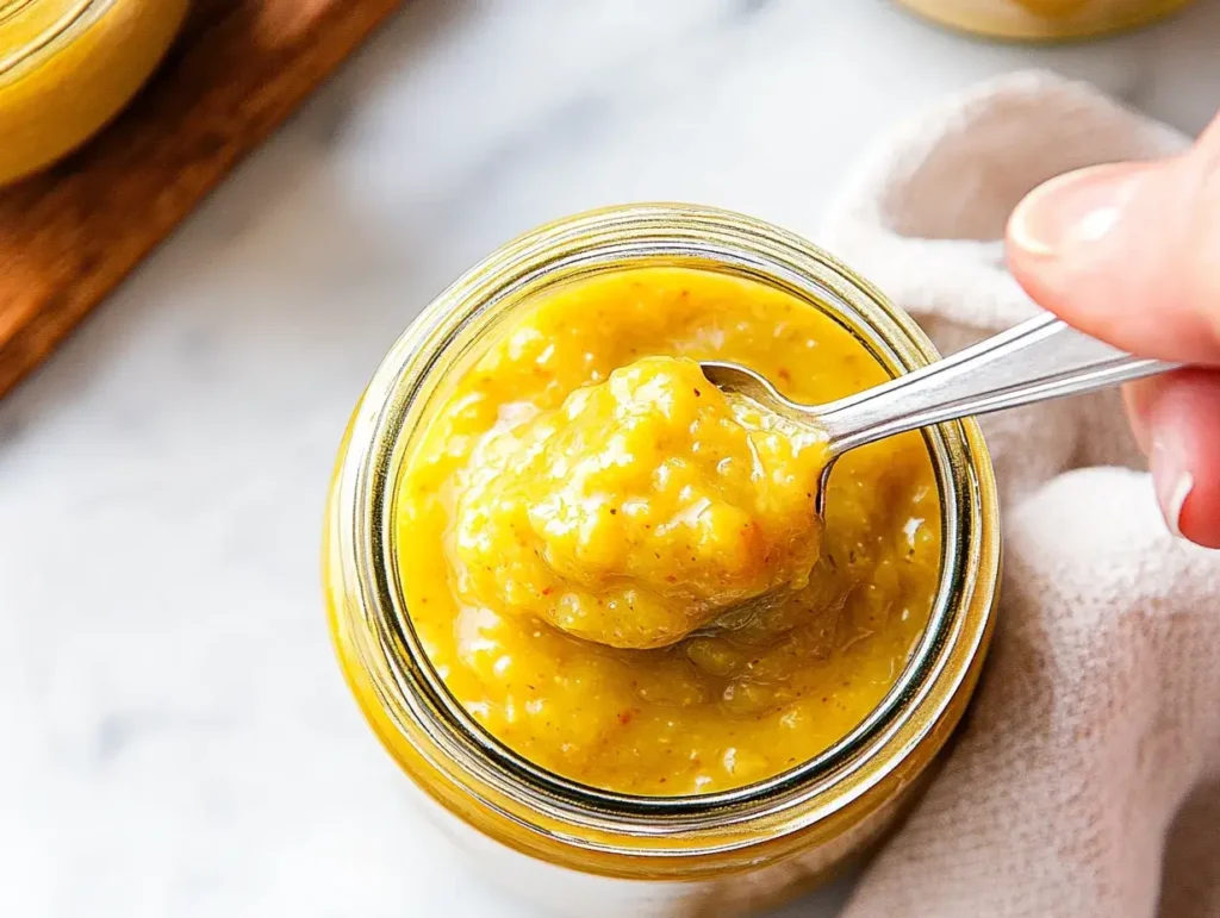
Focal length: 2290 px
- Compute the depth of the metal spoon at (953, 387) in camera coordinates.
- roughly 0.278 m
